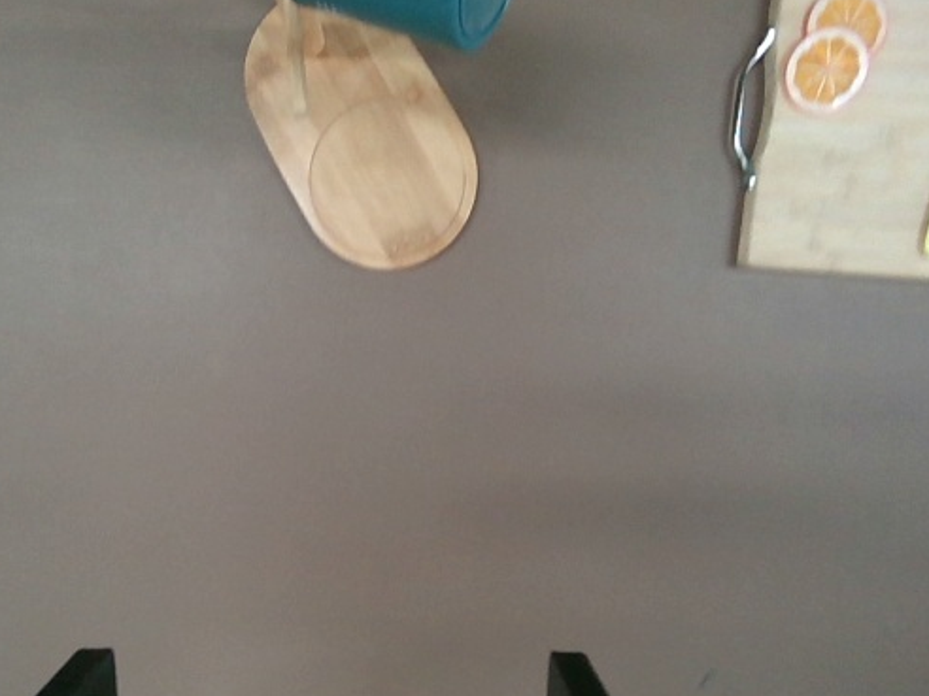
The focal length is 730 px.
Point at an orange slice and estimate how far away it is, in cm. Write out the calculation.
Position in the image: (831, 61)
Endpoints: (793, 102), (858, 36)
Size in the image = √((858 - 793)² + (102 - 36)²) = 93 px
True size ≈ 6.4 cm
Depth = focal length × true size / size in the image = 730 × 6.4 / 93 = 50.2 cm
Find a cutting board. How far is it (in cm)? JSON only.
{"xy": [839, 202], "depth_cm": 55.6}
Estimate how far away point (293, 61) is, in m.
0.542
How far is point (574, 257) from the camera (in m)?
0.579
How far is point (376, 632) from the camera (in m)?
0.625
